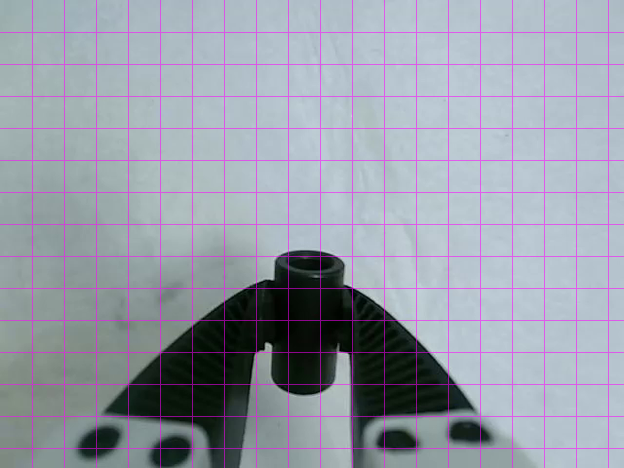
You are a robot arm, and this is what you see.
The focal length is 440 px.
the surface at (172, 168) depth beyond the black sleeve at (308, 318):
7cm
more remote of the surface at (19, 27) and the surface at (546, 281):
the surface at (19, 27)
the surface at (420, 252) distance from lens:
18cm
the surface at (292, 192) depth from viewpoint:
19cm
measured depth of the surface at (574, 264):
17cm
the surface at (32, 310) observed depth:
18cm
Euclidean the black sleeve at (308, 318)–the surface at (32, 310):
13cm
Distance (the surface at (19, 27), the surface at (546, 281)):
26cm
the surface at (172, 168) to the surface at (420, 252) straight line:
11cm
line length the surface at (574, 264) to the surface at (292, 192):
11cm
